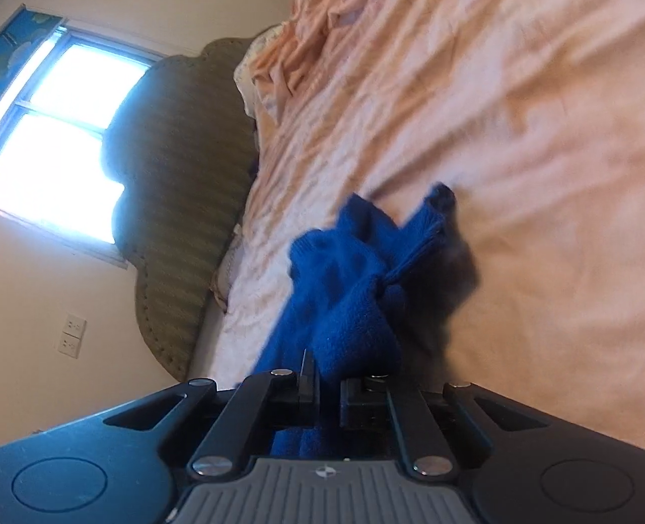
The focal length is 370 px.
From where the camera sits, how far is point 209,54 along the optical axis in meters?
1.775

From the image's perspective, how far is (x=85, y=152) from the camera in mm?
1507

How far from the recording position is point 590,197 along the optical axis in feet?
0.346

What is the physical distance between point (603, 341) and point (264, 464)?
9.9 cm

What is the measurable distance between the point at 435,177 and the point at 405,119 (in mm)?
87

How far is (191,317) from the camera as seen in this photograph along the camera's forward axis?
1495mm

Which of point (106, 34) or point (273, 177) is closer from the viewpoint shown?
point (273, 177)

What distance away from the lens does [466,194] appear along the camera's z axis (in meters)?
0.173

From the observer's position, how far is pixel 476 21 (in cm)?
20.9

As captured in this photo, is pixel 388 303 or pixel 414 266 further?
pixel 414 266

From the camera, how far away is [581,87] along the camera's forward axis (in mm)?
117

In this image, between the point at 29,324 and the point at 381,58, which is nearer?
the point at 381,58

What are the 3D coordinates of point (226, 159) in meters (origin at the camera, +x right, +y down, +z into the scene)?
(-0.454, -0.486, 1.694)

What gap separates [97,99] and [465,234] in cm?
206.7

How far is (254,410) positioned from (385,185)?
219 millimetres

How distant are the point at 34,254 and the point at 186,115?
98.3 cm

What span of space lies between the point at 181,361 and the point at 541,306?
153.7 centimetres

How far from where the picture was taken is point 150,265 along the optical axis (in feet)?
4.835

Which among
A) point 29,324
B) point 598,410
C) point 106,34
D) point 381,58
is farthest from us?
point 106,34

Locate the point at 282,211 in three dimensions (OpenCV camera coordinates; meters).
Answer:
(-0.064, -0.081, 0.594)

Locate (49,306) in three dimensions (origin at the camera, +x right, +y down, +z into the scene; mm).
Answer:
(-1183, 185, 1297)

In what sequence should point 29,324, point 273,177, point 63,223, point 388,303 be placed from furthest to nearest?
point 63,223, point 29,324, point 273,177, point 388,303

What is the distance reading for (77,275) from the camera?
1380mm
